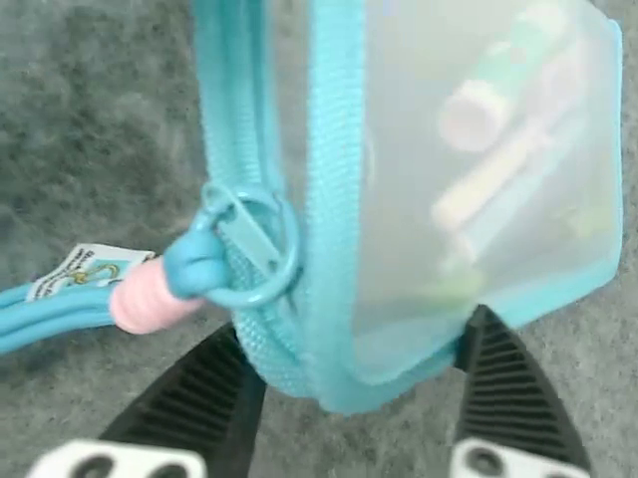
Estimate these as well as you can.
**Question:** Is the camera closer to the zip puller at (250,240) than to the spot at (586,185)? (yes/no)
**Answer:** yes

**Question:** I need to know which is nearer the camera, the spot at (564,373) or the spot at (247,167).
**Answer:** the spot at (247,167)

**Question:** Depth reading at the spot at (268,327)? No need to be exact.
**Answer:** about 10 centimeters

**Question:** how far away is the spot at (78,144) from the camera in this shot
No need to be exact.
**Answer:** about 15 centimeters

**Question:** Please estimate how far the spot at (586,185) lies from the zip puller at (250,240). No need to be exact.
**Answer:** about 19 centimeters

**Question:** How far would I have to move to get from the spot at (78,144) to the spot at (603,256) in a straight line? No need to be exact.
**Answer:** about 23 centimeters

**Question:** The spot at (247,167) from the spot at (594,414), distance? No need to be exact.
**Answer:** about 21 centimeters

